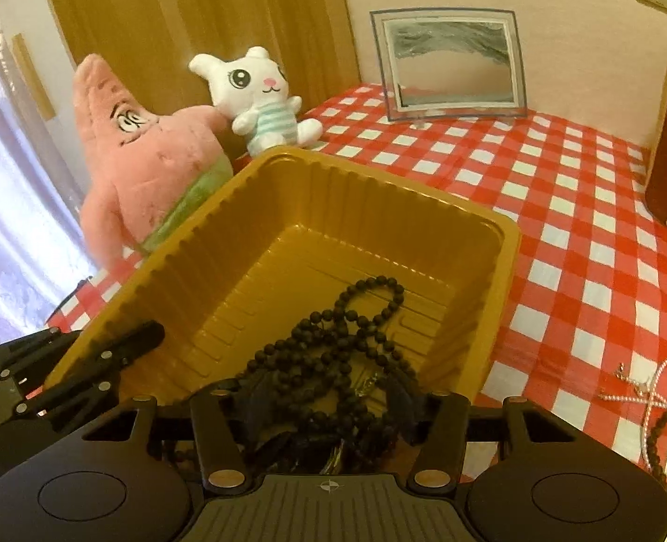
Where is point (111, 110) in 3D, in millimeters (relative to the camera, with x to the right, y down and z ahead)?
(-224, -168, 277)

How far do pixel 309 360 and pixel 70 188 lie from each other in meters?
1.116

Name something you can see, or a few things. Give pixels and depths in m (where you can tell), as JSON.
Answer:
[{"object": "table", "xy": [587, 259], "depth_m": 0.252}, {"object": "gold tray", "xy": [503, 251], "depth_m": 0.205}, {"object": "black bead necklace", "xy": [330, 367]}]

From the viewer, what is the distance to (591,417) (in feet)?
0.547

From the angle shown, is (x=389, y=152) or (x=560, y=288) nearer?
(x=560, y=288)

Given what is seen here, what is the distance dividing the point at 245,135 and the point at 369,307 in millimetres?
281

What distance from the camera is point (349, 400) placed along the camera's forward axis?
0.194m

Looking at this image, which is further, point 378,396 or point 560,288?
point 560,288

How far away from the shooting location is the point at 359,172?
25.4 cm

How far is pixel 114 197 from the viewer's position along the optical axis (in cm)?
27.8

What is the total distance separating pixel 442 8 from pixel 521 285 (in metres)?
0.401

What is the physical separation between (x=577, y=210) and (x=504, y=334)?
18.3 centimetres

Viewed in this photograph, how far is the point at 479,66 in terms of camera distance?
0.406 m

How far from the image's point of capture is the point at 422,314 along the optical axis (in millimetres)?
247

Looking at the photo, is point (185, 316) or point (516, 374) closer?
point (516, 374)

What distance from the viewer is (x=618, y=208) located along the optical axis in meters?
0.285

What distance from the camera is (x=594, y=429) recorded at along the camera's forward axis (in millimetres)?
161

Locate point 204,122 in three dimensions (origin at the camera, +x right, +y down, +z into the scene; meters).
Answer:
(-0.147, -0.173, 0.359)
